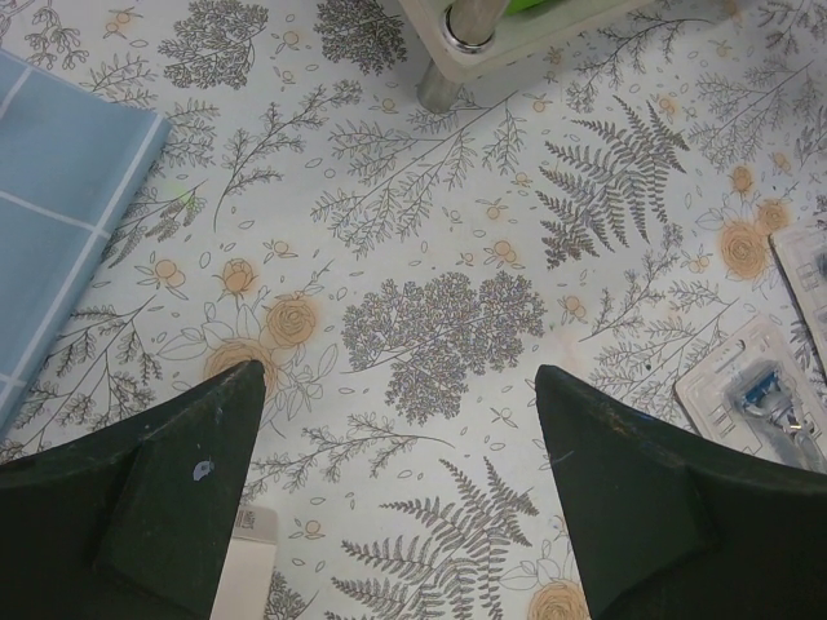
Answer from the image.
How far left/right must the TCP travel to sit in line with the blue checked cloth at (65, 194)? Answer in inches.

left by 7.0 inches

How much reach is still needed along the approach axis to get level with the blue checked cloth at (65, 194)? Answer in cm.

13.5 centimetres

